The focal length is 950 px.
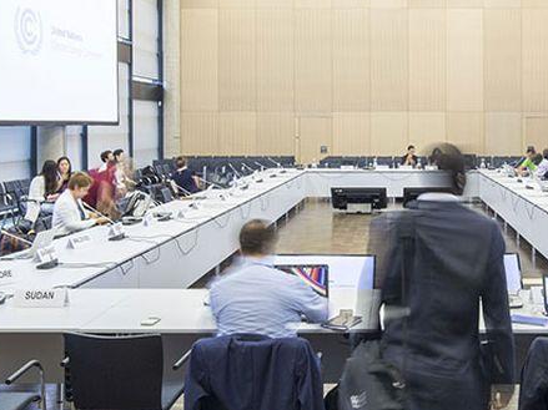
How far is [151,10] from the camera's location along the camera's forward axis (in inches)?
824

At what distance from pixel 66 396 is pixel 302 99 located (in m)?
17.0

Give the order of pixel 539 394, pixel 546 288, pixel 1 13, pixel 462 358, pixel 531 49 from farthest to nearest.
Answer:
pixel 531 49, pixel 1 13, pixel 546 288, pixel 539 394, pixel 462 358

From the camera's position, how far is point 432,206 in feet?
9.02

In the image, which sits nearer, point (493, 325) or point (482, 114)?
point (493, 325)

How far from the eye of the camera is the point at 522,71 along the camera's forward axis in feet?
66.7

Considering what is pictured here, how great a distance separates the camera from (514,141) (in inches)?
804

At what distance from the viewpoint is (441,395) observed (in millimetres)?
2689

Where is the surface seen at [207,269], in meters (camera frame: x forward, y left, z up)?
(9.93, 0.65, -0.66)

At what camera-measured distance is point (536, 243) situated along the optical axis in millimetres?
10801

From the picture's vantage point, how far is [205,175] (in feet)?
61.7

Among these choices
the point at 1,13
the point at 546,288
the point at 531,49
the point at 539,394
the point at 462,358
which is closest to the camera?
the point at 462,358

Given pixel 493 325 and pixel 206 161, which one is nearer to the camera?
pixel 493 325

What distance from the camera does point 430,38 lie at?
20.6 m

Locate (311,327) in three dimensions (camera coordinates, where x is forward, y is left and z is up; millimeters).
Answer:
(4424, -180, -561)

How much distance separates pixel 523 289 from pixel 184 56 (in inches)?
680

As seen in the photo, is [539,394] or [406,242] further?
[539,394]

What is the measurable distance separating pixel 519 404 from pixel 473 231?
119 cm

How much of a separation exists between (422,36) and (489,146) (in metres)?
2.84

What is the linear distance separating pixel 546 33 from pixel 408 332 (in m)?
18.9

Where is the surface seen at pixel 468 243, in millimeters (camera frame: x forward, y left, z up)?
(2721, -565, -112)

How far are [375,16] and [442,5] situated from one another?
59.2 inches

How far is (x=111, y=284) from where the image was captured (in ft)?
21.0
